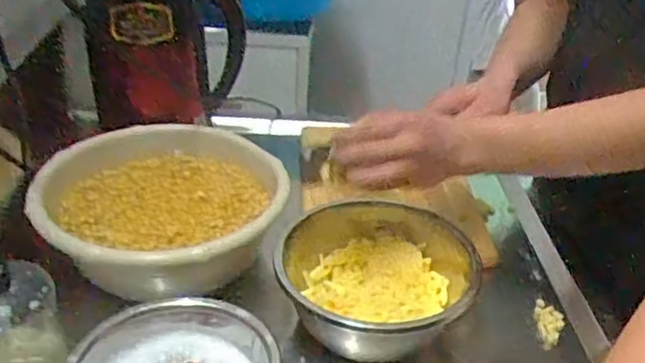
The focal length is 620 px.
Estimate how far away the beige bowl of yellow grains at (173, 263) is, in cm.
72.4
